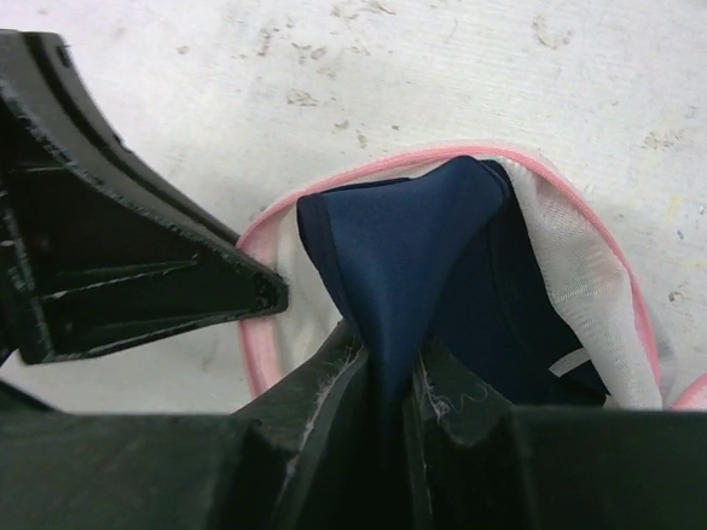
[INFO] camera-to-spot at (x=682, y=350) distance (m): 0.230
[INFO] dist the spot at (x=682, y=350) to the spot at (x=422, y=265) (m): 0.188
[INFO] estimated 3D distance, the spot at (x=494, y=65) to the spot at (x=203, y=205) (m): 0.191
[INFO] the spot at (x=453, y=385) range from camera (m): 0.090
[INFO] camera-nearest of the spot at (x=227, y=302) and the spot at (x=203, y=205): spot at (x=227, y=302)
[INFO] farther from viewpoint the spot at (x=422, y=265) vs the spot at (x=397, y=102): spot at (x=397, y=102)
